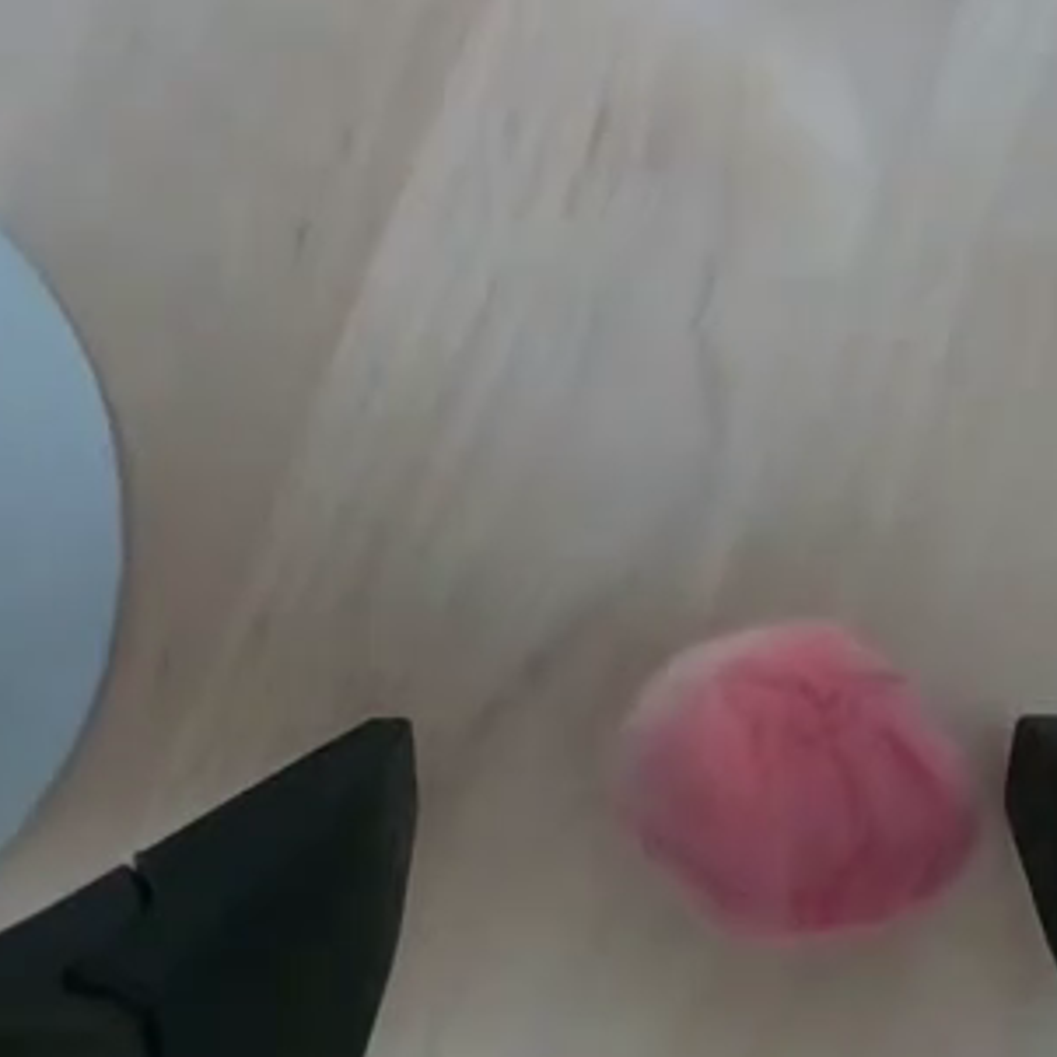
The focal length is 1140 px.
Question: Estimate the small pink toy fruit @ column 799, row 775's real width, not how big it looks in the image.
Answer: 3.3cm or so.

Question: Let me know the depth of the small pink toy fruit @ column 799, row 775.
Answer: Roughly 11.0cm.

